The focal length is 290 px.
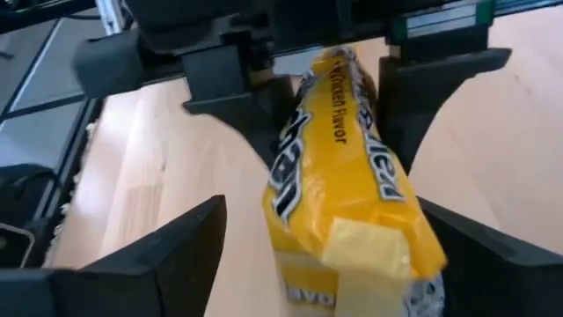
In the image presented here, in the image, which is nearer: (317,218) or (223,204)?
(317,218)

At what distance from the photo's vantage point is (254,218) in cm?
21.3

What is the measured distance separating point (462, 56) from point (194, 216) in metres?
0.09

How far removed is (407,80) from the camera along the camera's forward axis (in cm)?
8.7

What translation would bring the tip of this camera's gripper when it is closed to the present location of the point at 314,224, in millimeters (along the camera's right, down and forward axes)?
(-3, -4, -43)

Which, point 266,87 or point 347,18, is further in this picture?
point 266,87

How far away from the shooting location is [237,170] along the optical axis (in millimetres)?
238

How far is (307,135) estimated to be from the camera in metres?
0.08

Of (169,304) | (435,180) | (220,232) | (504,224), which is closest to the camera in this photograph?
(169,304)

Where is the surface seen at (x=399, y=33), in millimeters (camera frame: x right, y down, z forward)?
(36, -38, 88)

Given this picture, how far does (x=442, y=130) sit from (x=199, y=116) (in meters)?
0.21

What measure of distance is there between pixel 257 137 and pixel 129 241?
0.17 meters

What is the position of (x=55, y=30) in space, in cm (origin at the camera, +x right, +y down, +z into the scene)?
(-35.7, -20.2, 45.0)

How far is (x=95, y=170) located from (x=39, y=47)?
11.98 inches

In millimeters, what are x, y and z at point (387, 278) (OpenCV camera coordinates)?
(22, 25, 61)

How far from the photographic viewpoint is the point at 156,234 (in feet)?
0.23

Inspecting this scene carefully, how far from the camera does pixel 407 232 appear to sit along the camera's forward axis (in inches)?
2.46

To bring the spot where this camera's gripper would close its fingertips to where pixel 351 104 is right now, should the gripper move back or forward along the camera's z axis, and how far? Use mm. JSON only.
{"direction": "back", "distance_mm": 23}

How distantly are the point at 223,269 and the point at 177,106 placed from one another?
17.7 cm

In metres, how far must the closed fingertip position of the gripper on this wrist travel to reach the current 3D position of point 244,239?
0.11

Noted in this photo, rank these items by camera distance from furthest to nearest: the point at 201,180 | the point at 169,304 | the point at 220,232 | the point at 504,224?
1. the point at 201,180
2. the point at 504,224
3. the point at 220,232
4. the point at 169,304

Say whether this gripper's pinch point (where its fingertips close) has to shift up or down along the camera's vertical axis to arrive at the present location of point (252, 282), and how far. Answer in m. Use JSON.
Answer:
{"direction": "down", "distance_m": 0.063}

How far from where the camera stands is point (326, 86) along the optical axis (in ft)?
0.31

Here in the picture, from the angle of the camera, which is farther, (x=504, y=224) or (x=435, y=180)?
(x=435, y=180)

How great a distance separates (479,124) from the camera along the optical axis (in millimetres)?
215

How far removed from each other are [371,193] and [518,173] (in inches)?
7.26

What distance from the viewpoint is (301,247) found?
0.221ft
